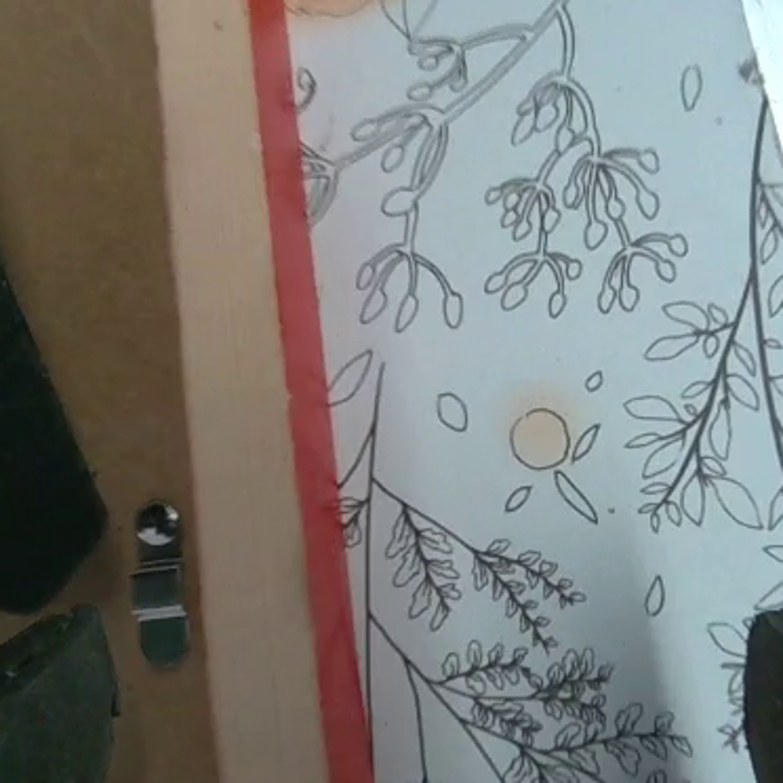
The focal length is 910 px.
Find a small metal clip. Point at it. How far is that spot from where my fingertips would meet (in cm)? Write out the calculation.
Where the fingertips would meet: at (425, 663), depth: about 9.5 cm
Small metal clip: at (158, 588), depth: about 13.3 cm
Ahead = object depth - fingertip depth = 13.3 - 9.5 = 3.8 cm
Right of the fingertips: about -3.8 cm
Down from the fingertips: about 0.3 cm
Total distance = sqrt(ahead^2 + right^2 + down^2) = sqrt(3.8^2 + (-3.8)^2 + 0.3^2) = 5.4 cm
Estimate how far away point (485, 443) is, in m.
0.14
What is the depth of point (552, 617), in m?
0.13
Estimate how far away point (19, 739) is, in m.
0.07
